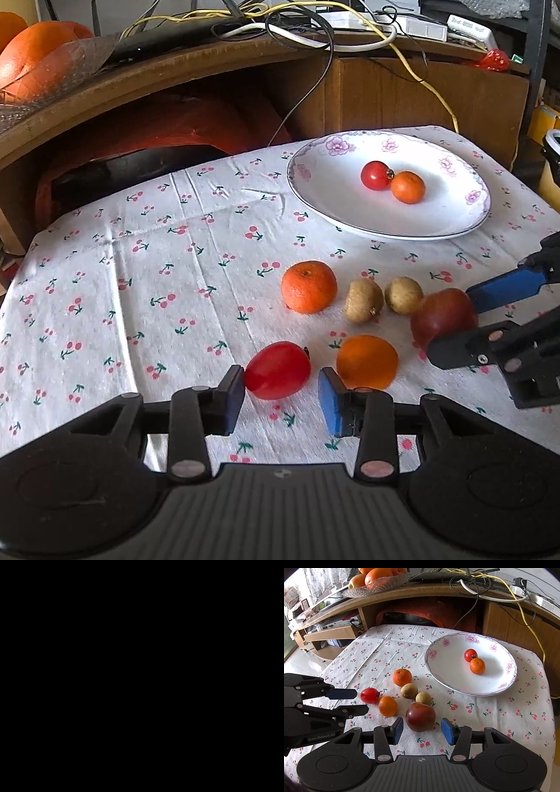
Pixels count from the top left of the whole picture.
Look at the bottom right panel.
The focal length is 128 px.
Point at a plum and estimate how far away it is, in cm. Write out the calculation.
Pixel: (420, 716)
Edge pixels: (406, 712), (434, 723)
Span in the image = sqrt((434 - 406)**2 + (723 - 712)**2) = 30 px
Real span ~ 4.0 cm
Distance from the camera = focal length * real span / span in the image = 128 * 4.0 / 30 = 17.1 cm
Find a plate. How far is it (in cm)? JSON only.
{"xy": [506, 686], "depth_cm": 17.3}
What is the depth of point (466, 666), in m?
0.246
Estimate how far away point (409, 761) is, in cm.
5.2
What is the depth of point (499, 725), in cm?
17.1
